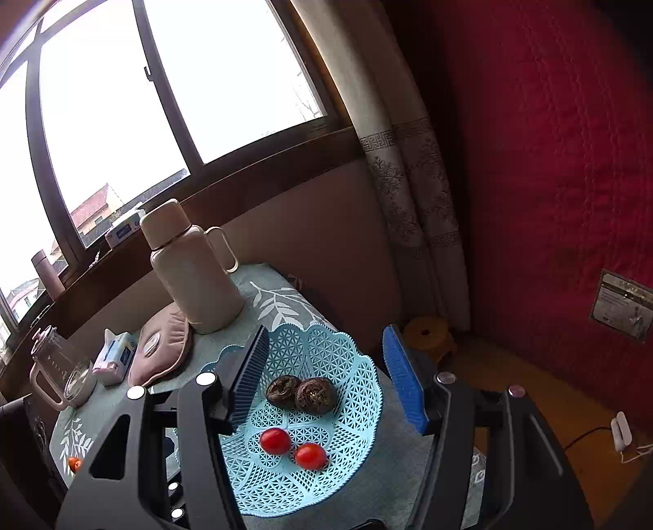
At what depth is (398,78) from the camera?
1.921 ft

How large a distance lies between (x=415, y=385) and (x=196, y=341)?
1.444ft

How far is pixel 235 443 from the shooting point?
0.213m

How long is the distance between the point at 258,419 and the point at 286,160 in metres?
0.665

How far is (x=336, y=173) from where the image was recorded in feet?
2.567

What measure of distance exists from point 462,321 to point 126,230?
4.065ft

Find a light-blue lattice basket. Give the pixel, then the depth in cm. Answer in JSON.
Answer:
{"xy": [354, 358], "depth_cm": 22.9}

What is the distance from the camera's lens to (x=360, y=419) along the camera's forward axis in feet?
0.627

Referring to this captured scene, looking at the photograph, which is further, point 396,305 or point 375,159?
point 396,305

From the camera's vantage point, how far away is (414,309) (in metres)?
1.031

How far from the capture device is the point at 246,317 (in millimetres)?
427

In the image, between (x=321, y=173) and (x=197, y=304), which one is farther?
(x=321, y=173)

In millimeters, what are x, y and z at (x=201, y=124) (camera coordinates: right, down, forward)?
(-396, -462, 643)

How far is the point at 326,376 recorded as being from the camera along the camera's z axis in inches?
10.07

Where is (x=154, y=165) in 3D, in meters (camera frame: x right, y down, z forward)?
(-0.542, -0.327, 0.621)

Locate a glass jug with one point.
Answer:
[61, 370]

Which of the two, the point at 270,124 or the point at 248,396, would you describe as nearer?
the point at 248,396

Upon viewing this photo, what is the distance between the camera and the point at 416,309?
1.027 m

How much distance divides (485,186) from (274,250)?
2.352 feet
